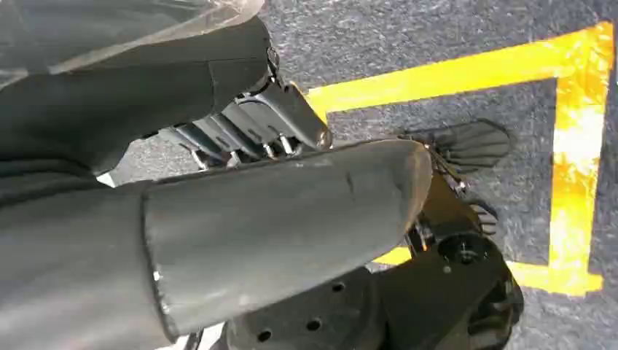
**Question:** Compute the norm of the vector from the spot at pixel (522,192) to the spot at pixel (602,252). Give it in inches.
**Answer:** Approximately 6.0 in

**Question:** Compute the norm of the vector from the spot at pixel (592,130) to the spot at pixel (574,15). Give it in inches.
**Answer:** Approximately 6.3 in

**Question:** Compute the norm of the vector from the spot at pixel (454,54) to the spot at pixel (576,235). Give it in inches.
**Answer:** Approximately 14.1 in

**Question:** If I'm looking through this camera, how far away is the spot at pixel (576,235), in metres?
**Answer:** Approximately 0.511 m

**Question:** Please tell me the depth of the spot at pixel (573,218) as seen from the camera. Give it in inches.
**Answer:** Approximately 19.8 in

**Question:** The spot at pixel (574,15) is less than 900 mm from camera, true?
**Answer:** Yes

